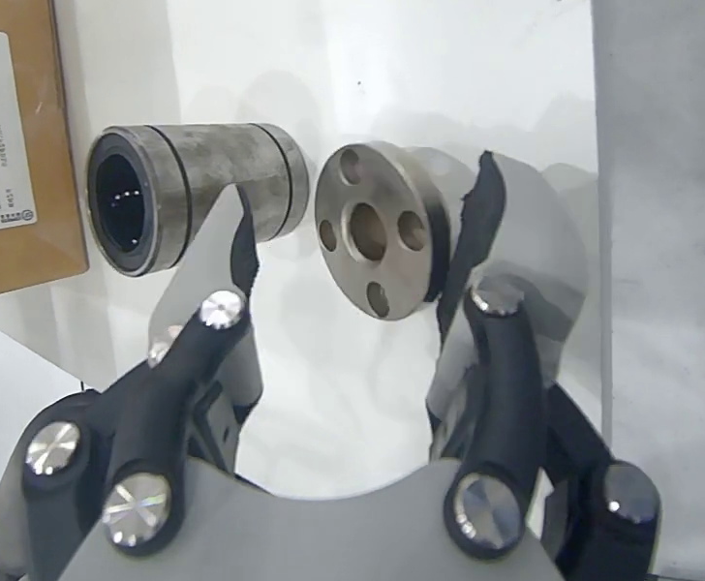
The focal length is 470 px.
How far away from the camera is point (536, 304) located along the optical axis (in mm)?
88

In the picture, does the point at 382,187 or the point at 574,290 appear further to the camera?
the point at 382,187

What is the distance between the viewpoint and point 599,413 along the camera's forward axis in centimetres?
14.8

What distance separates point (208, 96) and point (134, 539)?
0.201 meters

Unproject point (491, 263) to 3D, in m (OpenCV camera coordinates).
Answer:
(0.025, -0.005, 0.090)

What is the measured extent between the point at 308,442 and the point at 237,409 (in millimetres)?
148

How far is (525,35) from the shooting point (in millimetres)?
124

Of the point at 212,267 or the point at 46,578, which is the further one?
the point at 212,267

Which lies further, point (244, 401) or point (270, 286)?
point (270, 286)

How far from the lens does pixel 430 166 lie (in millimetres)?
154

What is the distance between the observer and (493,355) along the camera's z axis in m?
0.080

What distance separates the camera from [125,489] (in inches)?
2.46

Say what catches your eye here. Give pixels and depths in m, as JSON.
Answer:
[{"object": "steel sleeve", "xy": [185, 201], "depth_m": 0.140}, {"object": "steel flange", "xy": [374, 240], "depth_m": 0.146}]

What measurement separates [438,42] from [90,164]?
0.422ft

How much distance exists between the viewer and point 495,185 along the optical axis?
99mm

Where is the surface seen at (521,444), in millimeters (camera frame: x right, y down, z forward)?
(23, 22, 72)

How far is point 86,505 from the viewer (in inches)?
2.72

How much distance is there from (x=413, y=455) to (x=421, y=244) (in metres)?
0.100
